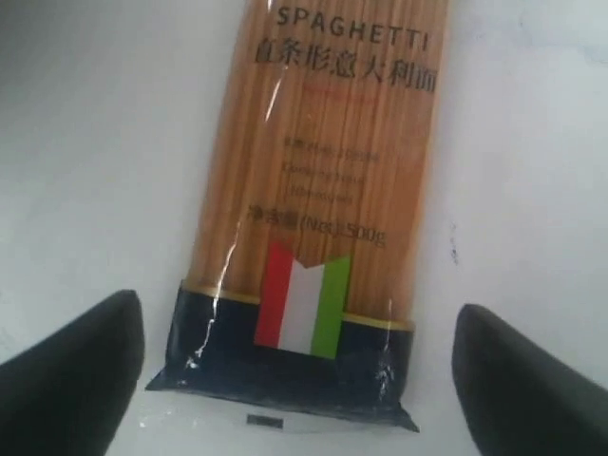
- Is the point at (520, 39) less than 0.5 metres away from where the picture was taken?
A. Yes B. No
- A. Yes
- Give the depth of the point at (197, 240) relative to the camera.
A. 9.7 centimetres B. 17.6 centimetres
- B. 17.6 centimetres
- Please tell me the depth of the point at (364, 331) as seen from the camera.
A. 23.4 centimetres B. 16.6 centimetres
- B. 16.6 centimetres
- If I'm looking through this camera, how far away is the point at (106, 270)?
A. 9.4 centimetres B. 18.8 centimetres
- B. 18.8 centimetres
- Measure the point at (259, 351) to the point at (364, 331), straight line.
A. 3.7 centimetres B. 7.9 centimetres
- A. 3.7 centimetres
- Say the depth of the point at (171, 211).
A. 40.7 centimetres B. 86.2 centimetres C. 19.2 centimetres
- C. 19.2 centimetres
